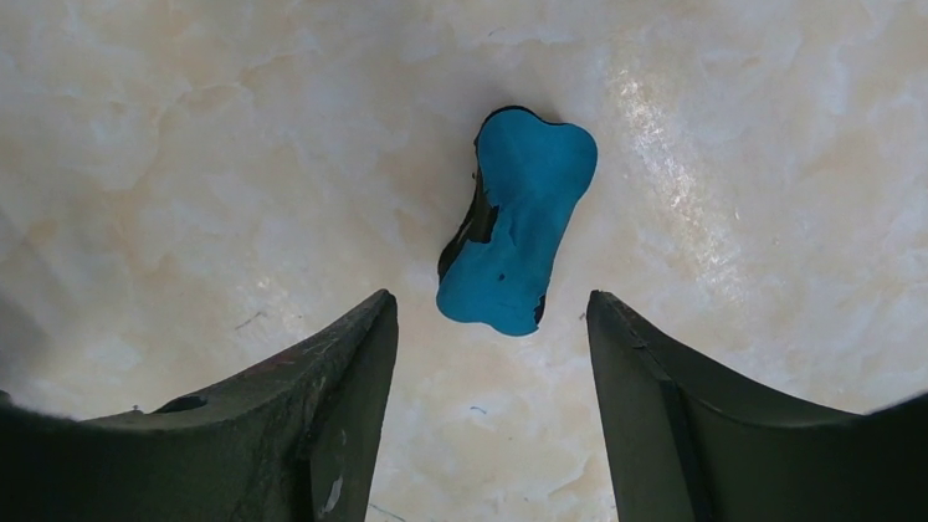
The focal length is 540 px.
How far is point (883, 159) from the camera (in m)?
0.19
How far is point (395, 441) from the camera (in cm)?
21.9
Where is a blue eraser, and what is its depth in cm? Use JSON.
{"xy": [537, 154], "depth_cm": 16.0}
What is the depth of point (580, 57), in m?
0.17
